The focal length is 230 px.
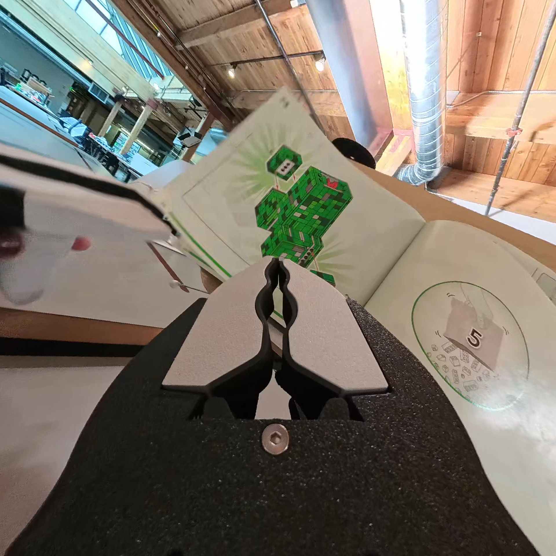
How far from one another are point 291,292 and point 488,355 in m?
0.151

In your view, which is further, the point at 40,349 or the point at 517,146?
the point at 517,146

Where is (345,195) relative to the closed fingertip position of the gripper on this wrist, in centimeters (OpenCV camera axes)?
(6.6, -7.1, 8.6)

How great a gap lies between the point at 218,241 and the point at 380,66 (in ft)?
9.590

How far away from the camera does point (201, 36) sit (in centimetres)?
380.8

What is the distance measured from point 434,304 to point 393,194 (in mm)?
128

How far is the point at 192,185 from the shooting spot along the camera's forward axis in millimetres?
177

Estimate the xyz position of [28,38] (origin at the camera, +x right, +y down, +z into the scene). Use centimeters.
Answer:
(-466.9, -448.0, 436.6)

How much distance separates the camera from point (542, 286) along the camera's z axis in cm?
19.2

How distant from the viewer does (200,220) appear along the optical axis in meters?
0.175

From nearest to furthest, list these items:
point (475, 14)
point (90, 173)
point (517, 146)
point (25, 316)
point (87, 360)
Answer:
point (90, 173) → point (25, 316) → point (87, 360) → point (475, 14) → point (517, 146)

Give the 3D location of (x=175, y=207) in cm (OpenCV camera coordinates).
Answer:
(-7.2, -5.0, 16.5)

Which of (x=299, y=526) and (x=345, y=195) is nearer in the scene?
(x=299, y=526)

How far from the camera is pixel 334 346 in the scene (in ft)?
0.246

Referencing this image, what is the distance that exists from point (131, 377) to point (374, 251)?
0.698 feet

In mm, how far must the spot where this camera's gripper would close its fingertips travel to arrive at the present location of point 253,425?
101

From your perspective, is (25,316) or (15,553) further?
(25,316)

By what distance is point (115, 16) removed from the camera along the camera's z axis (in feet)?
14.801

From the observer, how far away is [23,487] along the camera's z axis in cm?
15.7

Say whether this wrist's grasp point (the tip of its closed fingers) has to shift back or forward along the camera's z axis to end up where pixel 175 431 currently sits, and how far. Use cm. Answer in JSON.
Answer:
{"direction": "back", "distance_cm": 9.3}

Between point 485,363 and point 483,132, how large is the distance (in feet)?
10.582

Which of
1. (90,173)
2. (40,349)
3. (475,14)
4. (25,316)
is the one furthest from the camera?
(475,14)

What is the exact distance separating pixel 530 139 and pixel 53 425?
342.2 cm

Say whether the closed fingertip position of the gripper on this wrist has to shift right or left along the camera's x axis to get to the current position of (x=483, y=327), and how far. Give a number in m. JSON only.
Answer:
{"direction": "right", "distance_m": 0.142}

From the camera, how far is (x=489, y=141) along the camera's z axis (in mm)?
2778

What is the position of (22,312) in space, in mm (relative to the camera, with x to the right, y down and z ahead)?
(-239, 32, 219)

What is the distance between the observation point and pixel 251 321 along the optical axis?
0.083 m
